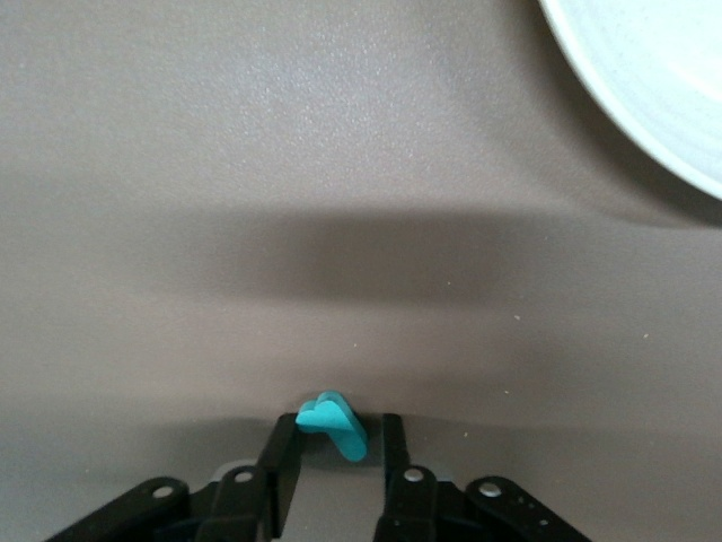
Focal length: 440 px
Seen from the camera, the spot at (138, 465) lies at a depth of 0.163 m.
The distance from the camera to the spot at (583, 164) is 0.135 m.
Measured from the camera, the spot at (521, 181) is 0.137 m away.
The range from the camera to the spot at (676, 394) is 0.152 m.
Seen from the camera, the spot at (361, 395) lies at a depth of 0.155 m.
